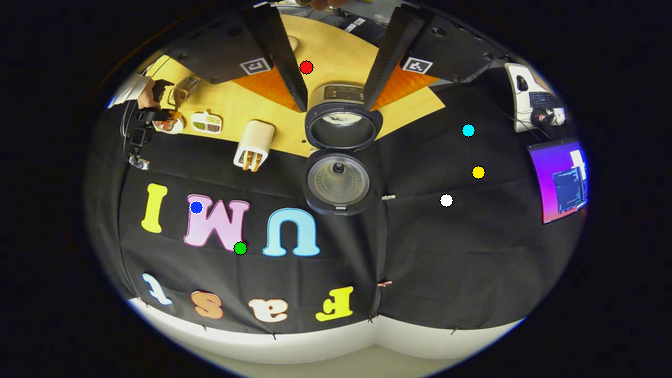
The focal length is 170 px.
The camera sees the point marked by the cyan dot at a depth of 27.8 inches.
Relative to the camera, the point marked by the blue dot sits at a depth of 25.5 inches.
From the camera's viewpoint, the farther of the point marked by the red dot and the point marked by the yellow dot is the point marked by the yellow dot.
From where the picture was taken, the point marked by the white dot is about 32.3 inches away.
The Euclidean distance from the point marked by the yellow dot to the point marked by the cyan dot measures 11.5 inches.
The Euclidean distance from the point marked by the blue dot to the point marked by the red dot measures 34.2 inches.
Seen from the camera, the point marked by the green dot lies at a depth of 28.5 inches.
